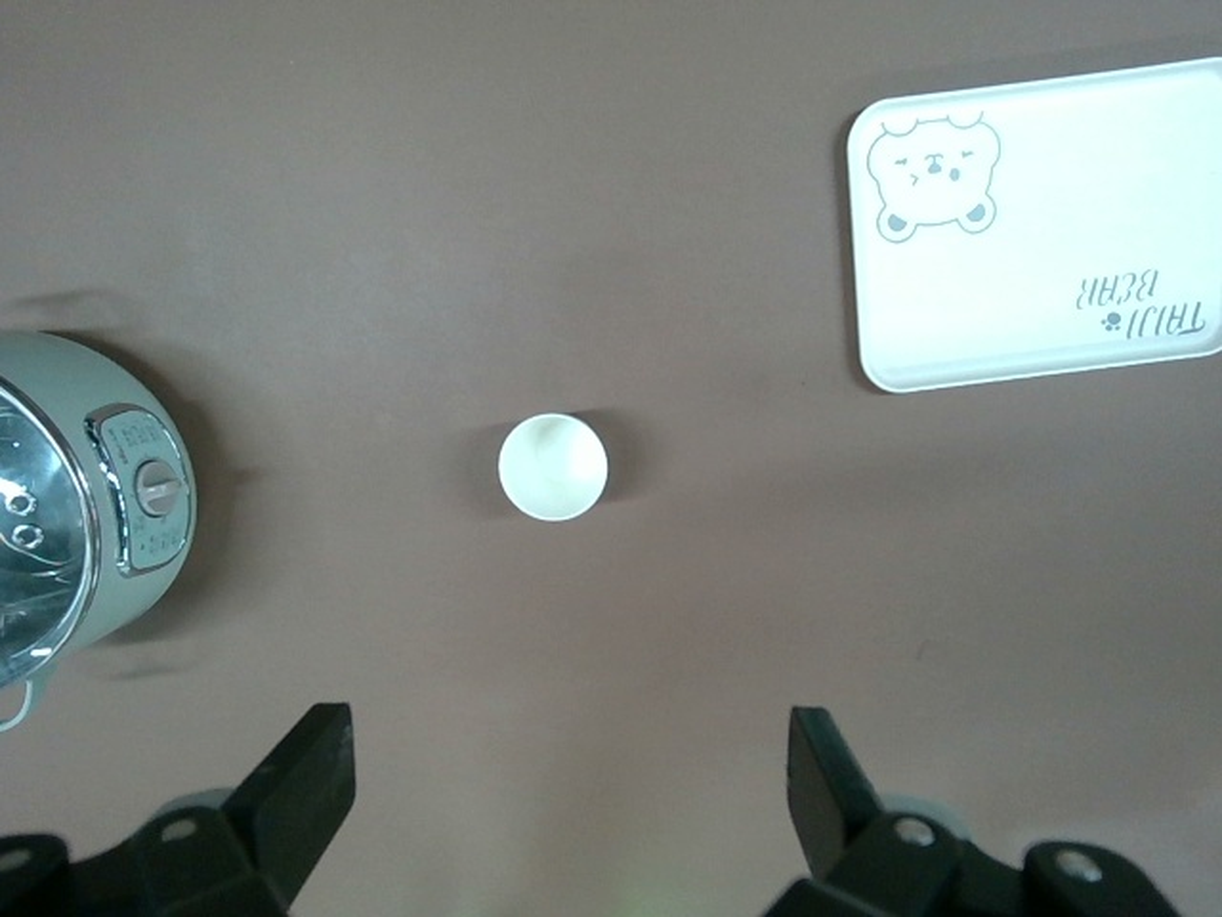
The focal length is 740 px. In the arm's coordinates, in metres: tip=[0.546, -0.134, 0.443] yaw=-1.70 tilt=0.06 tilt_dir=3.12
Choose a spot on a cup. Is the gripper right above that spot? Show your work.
Cup: at (554, 459)
Spot straight below the gripper: (599, 476)
Offset right in the picture ~ -0.034 m
Offset up in the picture ~ 0.008 m
Picture right, in the arm's axes = (cos(yaw), sin(yaw)) = (cos(-1.70), sin(-1.70)) = (-0.129, -0.992)
Picture up, in the arm's axes = (-sin(yaw), cos(yaw)) = (0.992, -0.129)
Move = offset right * picture right + offset up * picture up = -0.034 * (-0.129, -0.992) + 0.008 * (0.992, -0.129) = (0.012, 0.033) m
New position = tip + move = (0.546, -0.134) + (0.012, 0.033) = (0.558, -0.101) m
Distance to move = sqrt(0.012**2 + 0.033**2) = 0.035 m
Lined up (within 0.02 m)? 0.035 >= 0.02, so no
